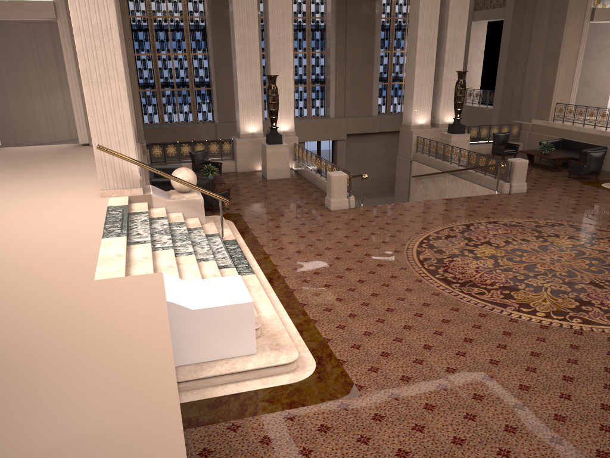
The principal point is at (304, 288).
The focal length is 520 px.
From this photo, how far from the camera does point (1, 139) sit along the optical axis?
68.1 ft

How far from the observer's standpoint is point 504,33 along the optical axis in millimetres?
19844

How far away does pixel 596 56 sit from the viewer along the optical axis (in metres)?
22.5

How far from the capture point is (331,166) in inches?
524

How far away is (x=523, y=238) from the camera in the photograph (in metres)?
10.2

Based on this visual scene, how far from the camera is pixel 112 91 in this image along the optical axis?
8923 mm

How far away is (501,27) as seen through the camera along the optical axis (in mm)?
24793

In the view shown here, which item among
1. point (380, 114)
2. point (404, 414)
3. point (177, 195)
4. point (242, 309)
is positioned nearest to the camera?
point (404, 414)

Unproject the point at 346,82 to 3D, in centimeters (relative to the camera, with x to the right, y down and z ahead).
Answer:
(184, -907, 2306)

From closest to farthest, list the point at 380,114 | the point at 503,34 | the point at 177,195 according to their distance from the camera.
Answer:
1. the point at 177,195
2. the point at 503,34
3. the point at 380,114

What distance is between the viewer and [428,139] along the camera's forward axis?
57.8ft

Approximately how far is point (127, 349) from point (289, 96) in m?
13.2

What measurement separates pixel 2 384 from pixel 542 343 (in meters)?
5.83

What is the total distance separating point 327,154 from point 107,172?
1611 cm

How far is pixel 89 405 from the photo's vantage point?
3.85 meters

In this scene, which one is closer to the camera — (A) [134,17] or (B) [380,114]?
(A) [134,17]

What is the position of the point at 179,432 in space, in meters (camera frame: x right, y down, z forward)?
(-0.86, 0.97, 3.57)

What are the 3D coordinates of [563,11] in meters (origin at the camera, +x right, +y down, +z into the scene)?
(8.37, -8.98, 16.96)

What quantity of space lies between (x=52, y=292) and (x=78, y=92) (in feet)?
35.7

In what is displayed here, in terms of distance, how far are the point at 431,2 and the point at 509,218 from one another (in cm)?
875

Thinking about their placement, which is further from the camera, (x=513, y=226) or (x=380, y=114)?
(x=380, y=114)

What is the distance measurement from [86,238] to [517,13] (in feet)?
60.1
